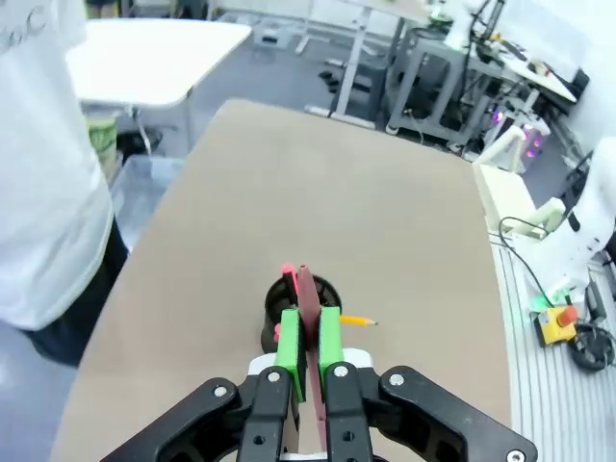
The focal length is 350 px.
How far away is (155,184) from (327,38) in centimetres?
288.3

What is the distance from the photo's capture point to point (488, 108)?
2285 millimetres

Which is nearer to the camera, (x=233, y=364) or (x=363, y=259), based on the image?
(x=233, y=364)

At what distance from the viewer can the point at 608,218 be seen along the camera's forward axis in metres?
0.545

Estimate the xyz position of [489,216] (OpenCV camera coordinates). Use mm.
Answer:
(589, -70, 1055)

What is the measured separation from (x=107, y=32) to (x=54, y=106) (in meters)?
0.930

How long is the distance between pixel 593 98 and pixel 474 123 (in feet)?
5.966

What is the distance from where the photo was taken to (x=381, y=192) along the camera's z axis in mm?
649

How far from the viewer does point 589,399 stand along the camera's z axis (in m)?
0.568

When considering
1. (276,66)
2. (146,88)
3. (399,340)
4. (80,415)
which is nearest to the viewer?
(80,415)

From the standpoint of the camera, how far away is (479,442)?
7.0cm

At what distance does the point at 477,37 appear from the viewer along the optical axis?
6.521 feet

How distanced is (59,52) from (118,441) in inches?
20.04

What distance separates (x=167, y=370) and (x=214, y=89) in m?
2.597

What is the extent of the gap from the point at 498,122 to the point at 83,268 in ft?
8.705

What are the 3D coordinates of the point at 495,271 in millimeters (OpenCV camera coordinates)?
(338, 64, 580)

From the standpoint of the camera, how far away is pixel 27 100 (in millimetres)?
301

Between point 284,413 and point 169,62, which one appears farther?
point 169,62

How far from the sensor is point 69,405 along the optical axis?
324mm

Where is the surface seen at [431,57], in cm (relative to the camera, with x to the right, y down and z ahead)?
(92.0, -137.5, 232.2)

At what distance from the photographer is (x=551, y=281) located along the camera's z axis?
69.2cm

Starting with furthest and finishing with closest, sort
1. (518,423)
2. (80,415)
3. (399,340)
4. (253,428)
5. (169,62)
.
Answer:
(169,62), (518,423), (399,340), (80,415), (253,428)
